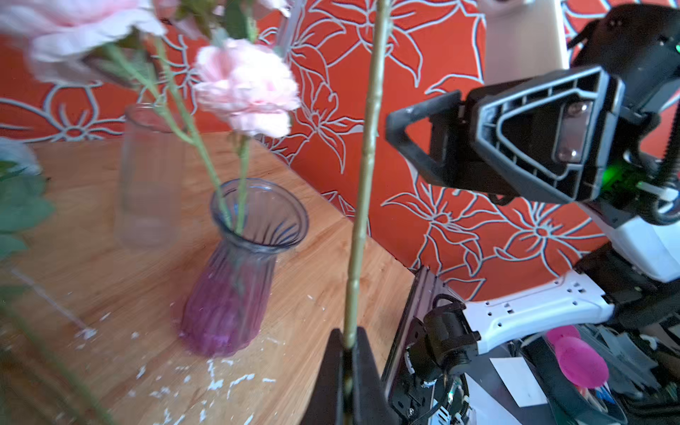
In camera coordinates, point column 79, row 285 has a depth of 12.2 inches.
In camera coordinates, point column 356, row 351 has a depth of 3.1 inches.
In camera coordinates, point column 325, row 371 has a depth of 2.8 inches.
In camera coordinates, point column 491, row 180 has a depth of 6.4 inches.
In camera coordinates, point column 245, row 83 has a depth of 6.4 inches.
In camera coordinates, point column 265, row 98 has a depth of 6.8 inches.
